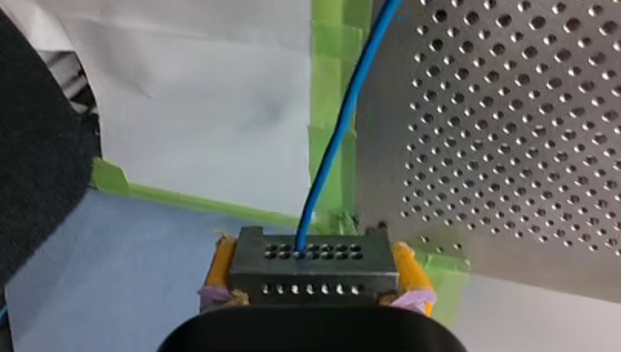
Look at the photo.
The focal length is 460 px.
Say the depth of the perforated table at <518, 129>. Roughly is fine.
roughly 0.35 m
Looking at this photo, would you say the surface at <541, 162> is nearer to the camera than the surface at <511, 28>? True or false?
false
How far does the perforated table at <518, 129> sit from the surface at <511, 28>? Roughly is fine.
roughly 0.08 m
